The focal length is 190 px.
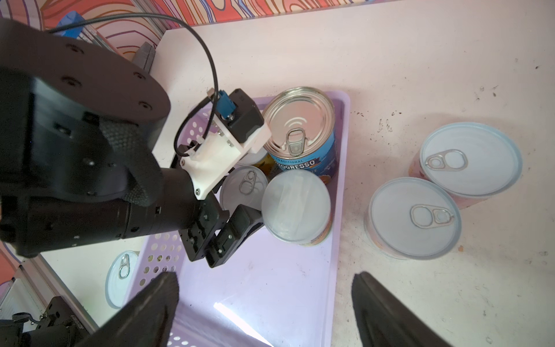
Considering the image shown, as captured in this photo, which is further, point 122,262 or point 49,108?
point 122,262

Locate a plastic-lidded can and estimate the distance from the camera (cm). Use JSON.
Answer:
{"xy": [296, 205], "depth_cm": 21.2}

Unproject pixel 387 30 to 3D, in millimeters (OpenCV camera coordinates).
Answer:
(218, -242, 352)

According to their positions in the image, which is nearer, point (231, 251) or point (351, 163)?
point (231, 251)

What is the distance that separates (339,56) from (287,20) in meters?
0.182

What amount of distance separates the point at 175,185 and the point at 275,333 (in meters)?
0.219

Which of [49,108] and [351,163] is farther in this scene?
[351,163]

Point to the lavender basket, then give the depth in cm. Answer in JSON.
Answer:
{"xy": [270, 285], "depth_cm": 27.3}

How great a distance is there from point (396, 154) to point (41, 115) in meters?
0.339

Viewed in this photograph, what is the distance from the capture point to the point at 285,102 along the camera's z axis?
0.235 m

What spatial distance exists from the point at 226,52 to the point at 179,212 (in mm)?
455

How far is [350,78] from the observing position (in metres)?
0.343

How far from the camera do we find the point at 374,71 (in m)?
0.331

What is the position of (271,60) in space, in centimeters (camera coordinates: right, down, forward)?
(0.7, -23.4, 43.3)

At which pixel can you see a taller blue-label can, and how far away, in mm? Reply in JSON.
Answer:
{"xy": [303, 132], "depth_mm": 212}

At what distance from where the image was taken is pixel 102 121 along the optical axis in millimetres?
92

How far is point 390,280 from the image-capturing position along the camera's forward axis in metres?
0.230

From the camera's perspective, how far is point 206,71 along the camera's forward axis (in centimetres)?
50.2

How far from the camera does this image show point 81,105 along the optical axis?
85 millimetres

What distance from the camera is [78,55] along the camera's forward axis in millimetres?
100
